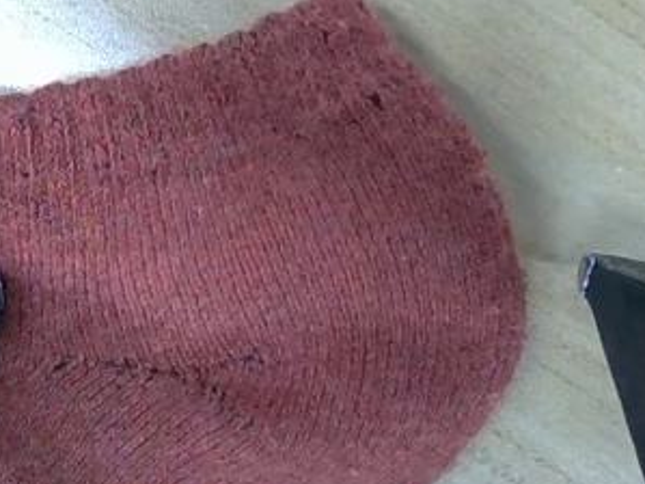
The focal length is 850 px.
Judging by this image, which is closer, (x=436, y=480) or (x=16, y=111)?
(x=16, y=111)

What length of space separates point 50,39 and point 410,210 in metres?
0.05

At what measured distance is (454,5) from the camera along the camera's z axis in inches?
4.13

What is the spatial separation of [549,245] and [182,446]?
53mm

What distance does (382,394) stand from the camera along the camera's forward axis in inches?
4.14

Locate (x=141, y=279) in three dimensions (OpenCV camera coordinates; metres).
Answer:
(-0.021, 0.005, 0.099)

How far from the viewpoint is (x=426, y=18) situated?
0.10 meters

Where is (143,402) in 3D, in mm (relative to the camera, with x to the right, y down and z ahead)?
(-22, 20, 105)

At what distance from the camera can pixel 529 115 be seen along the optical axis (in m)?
0.11

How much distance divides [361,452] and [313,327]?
17 mm

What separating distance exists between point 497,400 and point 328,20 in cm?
5.1

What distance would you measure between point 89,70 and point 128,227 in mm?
20

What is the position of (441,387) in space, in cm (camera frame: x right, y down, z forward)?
(1.4, 1.8, 10.6)

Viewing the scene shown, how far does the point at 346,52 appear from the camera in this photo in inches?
3.93

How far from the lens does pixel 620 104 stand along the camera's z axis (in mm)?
111

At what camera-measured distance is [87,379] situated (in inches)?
4.11

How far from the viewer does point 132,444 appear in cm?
10.5

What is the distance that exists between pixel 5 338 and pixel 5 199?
0.02 meters

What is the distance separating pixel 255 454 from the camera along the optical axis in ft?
0.34
